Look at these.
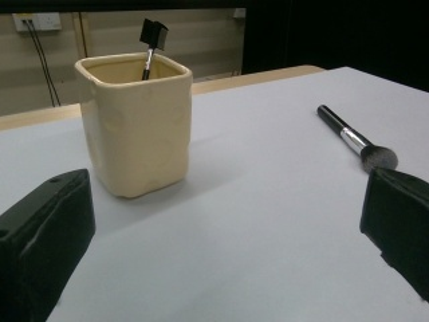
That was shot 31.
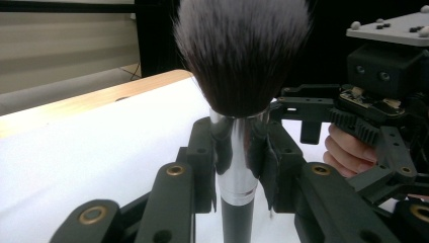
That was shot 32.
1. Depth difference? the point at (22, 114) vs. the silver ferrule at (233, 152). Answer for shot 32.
Roughly 0.295 metres
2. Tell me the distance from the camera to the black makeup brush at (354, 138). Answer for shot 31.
Roughly 0.366 metres
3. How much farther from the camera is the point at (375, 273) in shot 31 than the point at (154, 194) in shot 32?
0.162 metres
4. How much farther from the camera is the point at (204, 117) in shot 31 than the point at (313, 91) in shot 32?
0.210 metres
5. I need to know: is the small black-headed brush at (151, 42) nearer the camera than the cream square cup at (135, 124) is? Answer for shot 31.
Nope
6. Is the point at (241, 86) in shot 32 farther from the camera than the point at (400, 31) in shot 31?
Nope
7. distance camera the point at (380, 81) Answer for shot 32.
Roughly 0.162 metres
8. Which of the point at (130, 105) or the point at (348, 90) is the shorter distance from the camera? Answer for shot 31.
The point at (130, 105)
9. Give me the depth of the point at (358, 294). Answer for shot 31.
Roughly 0.206 metres
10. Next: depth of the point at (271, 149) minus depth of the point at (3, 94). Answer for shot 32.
Roughly -1.127 metres
